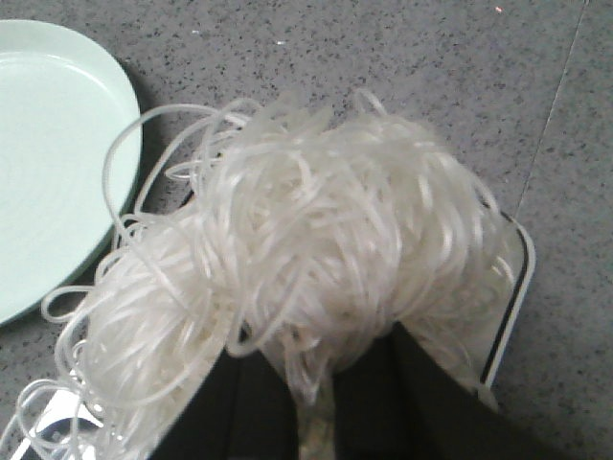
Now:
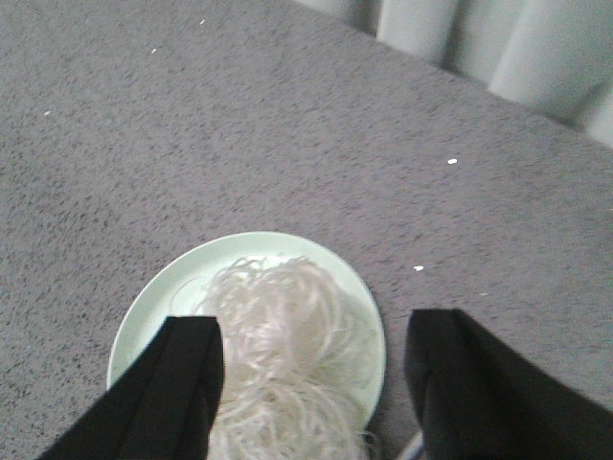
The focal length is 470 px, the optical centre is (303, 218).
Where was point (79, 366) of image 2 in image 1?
out of view
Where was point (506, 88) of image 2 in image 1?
out of view
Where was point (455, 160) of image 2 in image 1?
out of view
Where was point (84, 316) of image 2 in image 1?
out of view
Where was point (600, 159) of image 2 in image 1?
out of view
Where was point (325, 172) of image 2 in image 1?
out of view
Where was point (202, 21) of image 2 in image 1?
out of view
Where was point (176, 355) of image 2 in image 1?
on the gripper
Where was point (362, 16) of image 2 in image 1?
out of view
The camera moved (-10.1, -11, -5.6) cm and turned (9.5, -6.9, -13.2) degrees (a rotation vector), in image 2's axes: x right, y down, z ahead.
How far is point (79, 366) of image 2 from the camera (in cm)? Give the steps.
In image 1: out of view, so can't triangulate
Depth by eye ≈ 33.0 cm
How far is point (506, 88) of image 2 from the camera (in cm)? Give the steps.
In image 1: out of view, so can't triangulate
Depth by eye ≈ 47.3 cm
